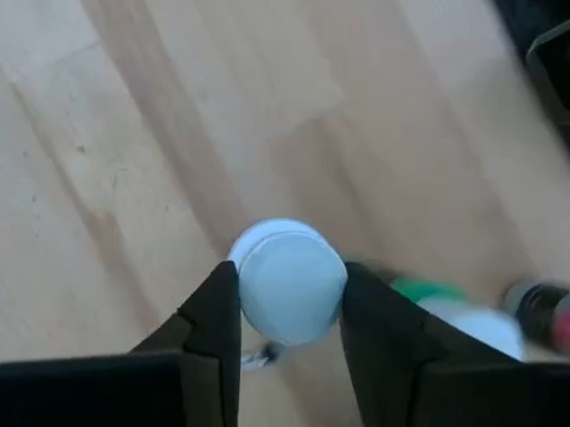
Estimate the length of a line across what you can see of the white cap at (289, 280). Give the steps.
Physical size ≈ 2.5 cm
Opposite edges: (240, 294), (344, 265)
Size in pixels = √((344 - 240)² + (294 - 265)²) = 108 px
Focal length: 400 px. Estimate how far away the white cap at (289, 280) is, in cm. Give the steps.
Depth = focal length · physical size / size in pixels = 400 · 2.5 / 108 = 9.3 cm
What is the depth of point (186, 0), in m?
0.19
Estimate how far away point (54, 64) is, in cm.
18.7
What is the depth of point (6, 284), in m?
0.18
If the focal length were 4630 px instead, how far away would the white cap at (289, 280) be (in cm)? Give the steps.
Depth = focal length · physical size / size in pixels = 4630 · 2.5 / 108 = 107.2 cm
